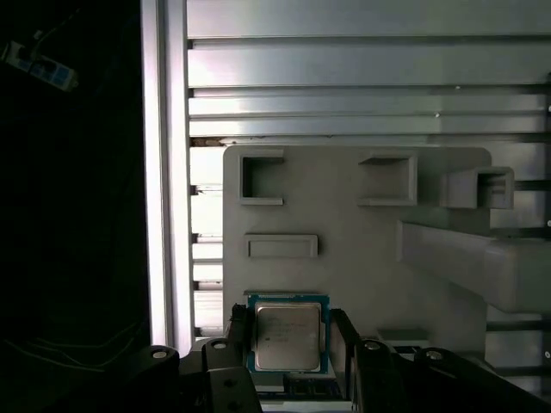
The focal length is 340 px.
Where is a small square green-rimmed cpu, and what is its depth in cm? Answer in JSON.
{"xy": [289, 343], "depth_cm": 15.5}
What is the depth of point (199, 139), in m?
0.284
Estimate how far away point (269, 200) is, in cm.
24.1
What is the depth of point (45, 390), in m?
1.159
